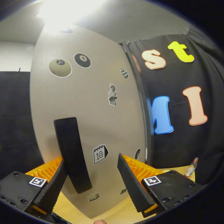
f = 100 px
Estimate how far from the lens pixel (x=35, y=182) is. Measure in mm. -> Pixel (x=35, y=182) sits about 47 mm away.
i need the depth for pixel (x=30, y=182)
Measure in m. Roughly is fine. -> About 0.04 m.
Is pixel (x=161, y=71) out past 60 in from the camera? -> no
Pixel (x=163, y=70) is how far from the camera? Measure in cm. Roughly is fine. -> It's 68 cm away.
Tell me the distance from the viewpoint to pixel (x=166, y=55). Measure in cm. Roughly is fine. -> It's 64 cm away.
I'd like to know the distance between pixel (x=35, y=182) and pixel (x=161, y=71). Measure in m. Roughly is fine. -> Close to 0.91 m.
